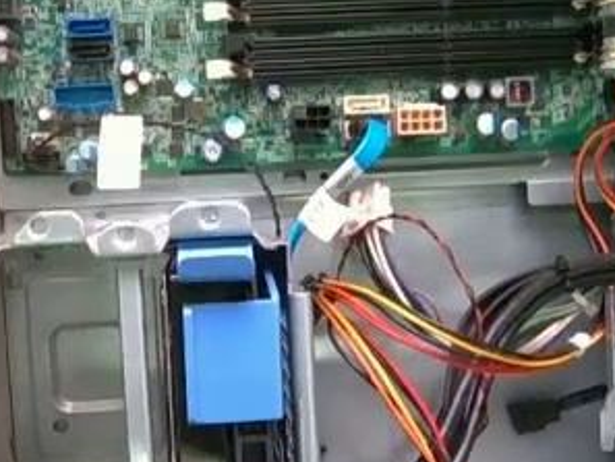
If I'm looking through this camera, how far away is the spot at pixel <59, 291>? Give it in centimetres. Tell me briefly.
Around 32.2 cm.
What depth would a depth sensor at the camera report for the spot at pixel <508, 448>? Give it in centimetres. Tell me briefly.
Looks like 35.3 cm.
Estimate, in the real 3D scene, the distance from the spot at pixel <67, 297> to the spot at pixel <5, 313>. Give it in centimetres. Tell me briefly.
About 2.5 cm.
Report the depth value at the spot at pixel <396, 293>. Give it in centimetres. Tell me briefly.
Maybe 30.6 cm.
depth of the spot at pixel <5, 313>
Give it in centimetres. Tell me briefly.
About 31.9 cm.
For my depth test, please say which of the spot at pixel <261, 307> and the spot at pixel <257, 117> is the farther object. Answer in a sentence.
The spot at pixel <257, 117> lies farther out.
